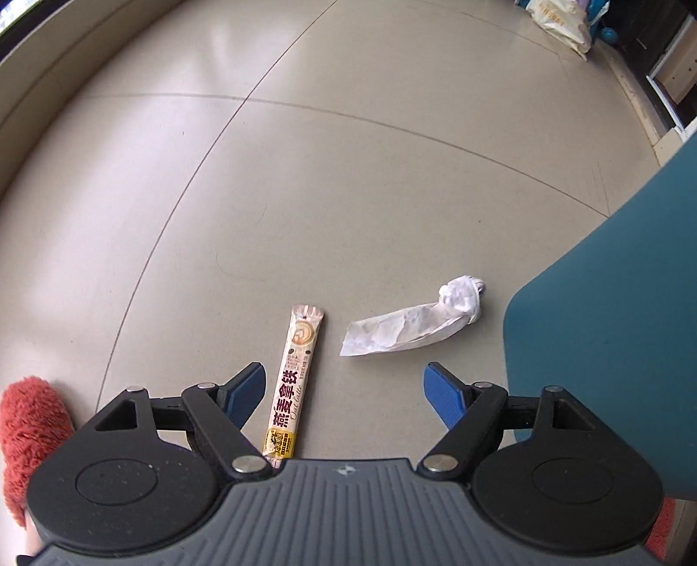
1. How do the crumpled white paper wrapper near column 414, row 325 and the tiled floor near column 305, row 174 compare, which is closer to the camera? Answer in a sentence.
The crumpled white paper wrapper is the nearer one.
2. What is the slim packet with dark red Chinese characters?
An oat latte sachet.
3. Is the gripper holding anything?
No, its jaws are open and nothing is held between them.
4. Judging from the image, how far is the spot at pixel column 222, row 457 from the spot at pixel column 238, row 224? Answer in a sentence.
The distance is about 296 mm.
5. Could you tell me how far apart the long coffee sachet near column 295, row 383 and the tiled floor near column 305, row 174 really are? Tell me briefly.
About 223 mm, straight-line.
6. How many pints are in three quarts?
There are six pints in three quarts.
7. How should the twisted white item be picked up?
Pinch it gently by the knotted end.
